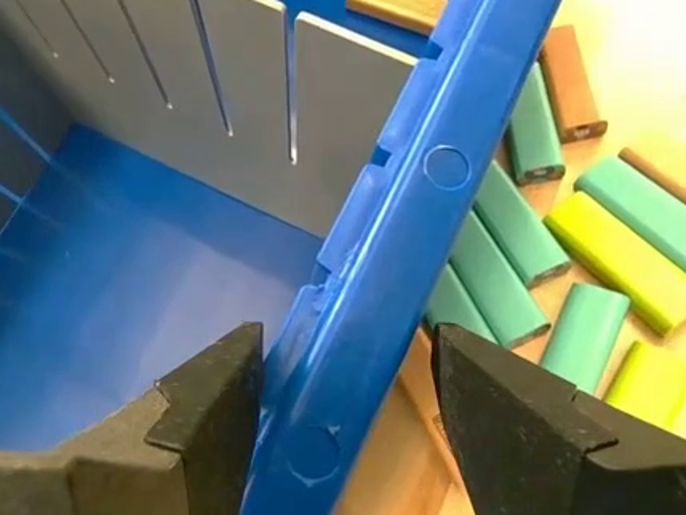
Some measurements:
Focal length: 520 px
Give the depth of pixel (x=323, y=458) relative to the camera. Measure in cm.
approximately 9.2 centimetres
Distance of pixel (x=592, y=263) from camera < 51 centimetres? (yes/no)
yes
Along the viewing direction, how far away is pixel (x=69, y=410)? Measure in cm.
approximately 24.5 centimetres
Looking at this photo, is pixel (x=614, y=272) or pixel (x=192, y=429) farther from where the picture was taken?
pixel (x=614, y=272)
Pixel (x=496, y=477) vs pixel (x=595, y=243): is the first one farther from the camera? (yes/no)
no
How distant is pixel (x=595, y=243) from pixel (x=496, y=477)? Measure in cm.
approximately 21.4 centimetres
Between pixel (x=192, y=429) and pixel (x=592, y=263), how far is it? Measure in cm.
approximately 25.1 centimetres
